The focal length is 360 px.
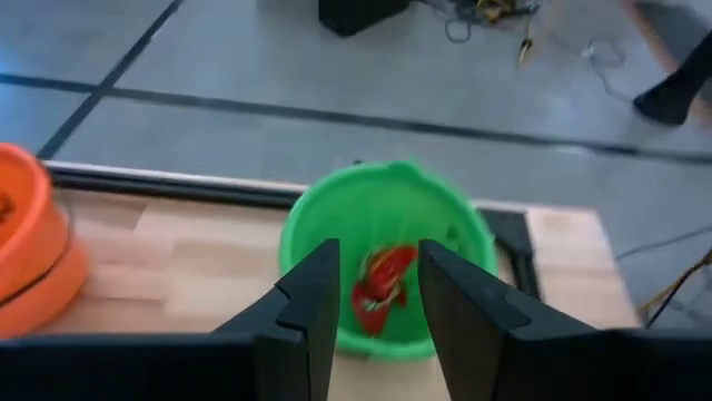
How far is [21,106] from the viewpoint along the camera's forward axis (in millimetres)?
1733

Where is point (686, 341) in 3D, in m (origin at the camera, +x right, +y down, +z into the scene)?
(0.033, 0.014, 0.036)

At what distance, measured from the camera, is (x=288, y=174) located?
155.5 centimetres

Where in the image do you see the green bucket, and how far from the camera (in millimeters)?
(373, 206), 361 millimeters

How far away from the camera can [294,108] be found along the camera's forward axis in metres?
1.806

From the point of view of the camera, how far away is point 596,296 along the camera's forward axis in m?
0.411

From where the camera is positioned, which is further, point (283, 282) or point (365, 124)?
point (365, 124)

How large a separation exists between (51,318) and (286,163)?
126.6cm

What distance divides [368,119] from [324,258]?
1.749m

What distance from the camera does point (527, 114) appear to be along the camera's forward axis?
6.144 feet

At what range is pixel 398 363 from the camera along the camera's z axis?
0.358 metres

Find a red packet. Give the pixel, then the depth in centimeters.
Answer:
(379, 289), 34.2 centimeters

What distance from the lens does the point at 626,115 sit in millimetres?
1908

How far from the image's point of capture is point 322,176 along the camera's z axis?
1.561m

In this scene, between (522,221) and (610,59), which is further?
(610,59)

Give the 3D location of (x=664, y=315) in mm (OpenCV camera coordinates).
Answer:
(1108, 422, 1279)

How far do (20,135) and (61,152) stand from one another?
0.804ft

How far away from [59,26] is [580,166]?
3.007 m
